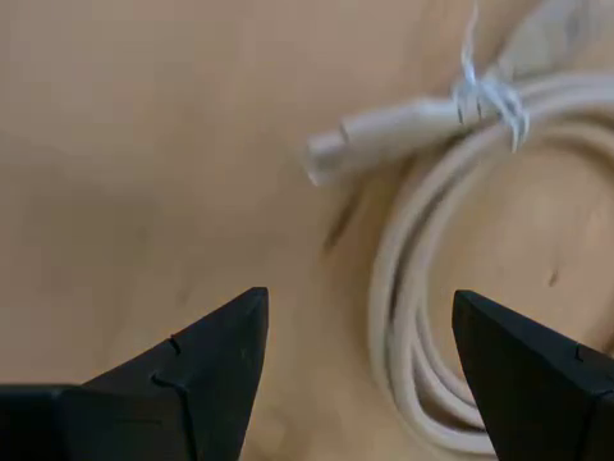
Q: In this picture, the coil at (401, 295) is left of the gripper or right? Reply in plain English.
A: For alignment with the coil at (401, 295), the direction of travel is right.
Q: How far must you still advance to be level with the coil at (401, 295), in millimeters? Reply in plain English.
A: The gripper's remaining advance to be level with the coil at (401, 295) is 18mm.
